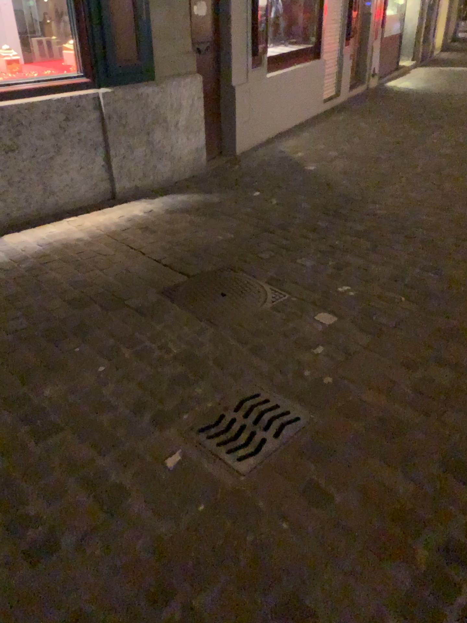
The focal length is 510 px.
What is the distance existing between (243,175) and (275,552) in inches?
144

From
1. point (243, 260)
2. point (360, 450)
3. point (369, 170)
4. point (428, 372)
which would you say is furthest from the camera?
point (369, 170)

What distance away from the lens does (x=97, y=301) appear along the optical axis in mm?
2621

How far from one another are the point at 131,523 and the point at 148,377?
0.70 m

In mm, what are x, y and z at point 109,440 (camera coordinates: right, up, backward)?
(-429, -473, -1774)

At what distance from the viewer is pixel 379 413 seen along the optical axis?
1.90 meters

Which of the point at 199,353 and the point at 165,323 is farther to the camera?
the point at 165,323

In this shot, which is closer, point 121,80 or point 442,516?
point 442,516

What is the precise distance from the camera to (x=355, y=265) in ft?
9.92

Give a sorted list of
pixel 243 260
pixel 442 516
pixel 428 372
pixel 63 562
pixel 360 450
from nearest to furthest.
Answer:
pixel 63 562 < pixel 442 516 < pixel 360 450 < pixel 428 372 < pixel 243 260

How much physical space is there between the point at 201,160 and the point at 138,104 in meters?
1.02

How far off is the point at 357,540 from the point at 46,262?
2.36 metres

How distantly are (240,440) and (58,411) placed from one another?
2.29ft

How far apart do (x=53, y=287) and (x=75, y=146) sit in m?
1.33

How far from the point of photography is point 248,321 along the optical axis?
249cm

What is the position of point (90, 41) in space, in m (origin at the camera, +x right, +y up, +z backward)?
(-0.97, 1.79, -3.45)

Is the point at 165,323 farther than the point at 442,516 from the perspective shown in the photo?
Yes

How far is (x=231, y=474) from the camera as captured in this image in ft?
5.39

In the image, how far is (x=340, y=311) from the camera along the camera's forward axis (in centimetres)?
257

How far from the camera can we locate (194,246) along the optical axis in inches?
128

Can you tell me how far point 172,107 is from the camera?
4.10m

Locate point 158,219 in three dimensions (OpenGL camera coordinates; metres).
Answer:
(-0.53, 0.62, -3.65)

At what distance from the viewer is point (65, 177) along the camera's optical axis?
363cm
